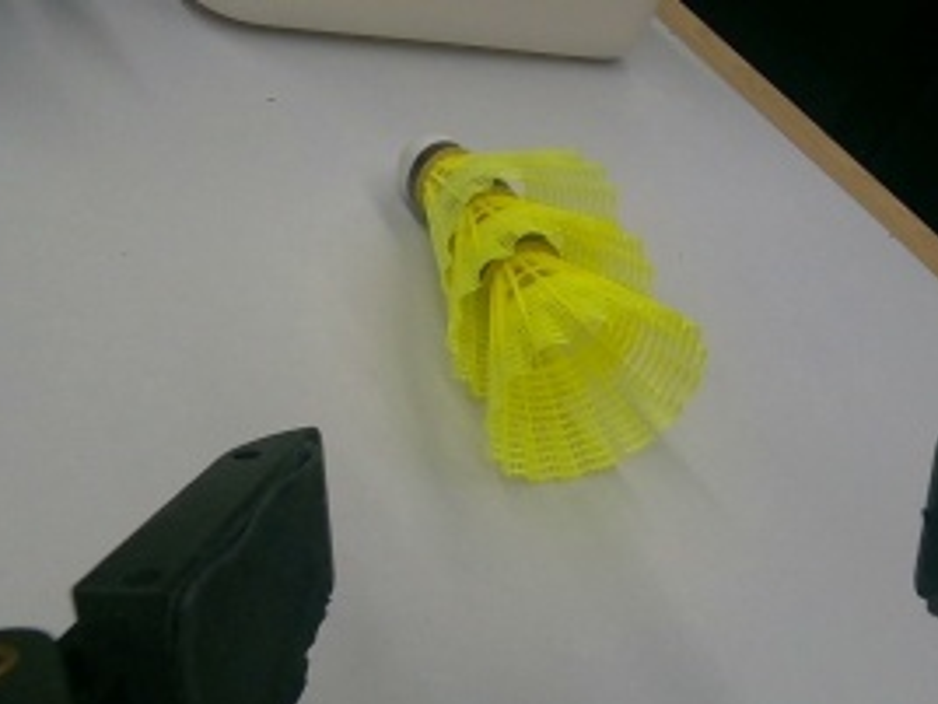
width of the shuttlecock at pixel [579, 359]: 59mm.
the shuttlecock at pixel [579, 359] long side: 98mm.
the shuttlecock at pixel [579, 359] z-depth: 227mm.
